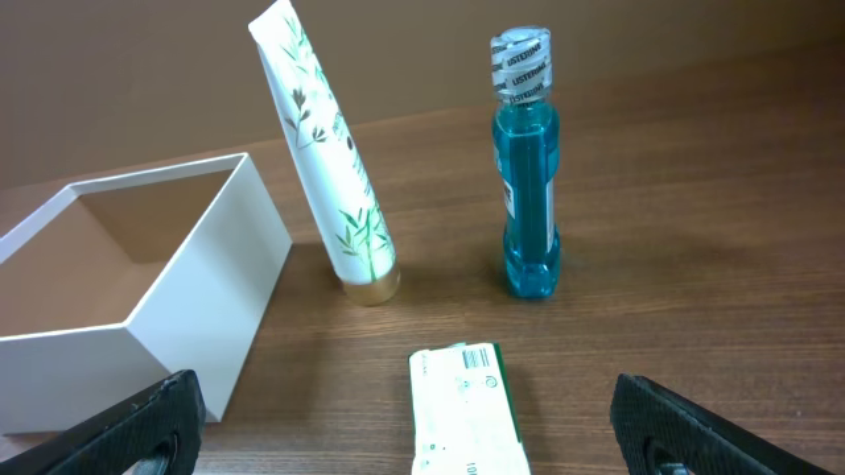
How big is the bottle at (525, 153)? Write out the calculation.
Real size ≈ 17.6 cm
Endpoints: (524, 28), (528, 297)
Size in the image = √((528 - 524)² + (297 - 28)²) = 269 px
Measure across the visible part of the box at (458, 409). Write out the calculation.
Real size ≈ 5.3 cm
Endpoints: (413, 411), (512, 408)
Size in the image = √((512 - 413)² + (411 - 408)²) = 99 px
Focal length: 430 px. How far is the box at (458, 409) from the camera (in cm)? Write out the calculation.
Distance = focal length × real size / size in the image = 430 × 5.3 / 99 = 23.0 cm
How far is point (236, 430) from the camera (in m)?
0.28
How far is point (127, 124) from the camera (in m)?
0.64
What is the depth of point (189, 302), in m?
0.27
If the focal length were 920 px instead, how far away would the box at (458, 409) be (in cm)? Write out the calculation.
Distance = focal length × real size / size in the image = 920 × 5.3 / 99 = 49.3 cm
